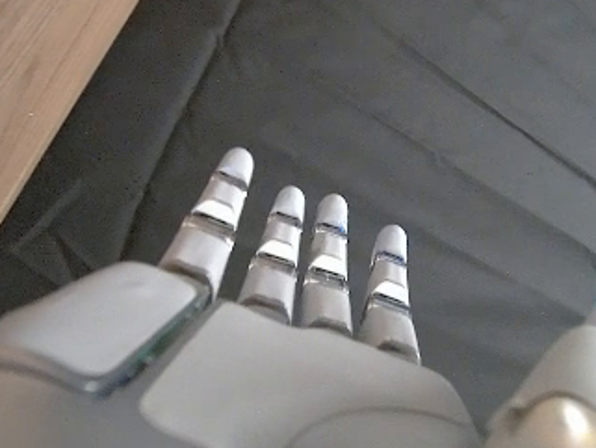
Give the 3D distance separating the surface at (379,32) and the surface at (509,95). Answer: Approximately 0.186 meters.
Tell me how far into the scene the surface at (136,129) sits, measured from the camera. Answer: It's roughly 0.432 meters from the lens.
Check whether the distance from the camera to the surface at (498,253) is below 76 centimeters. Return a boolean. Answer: True
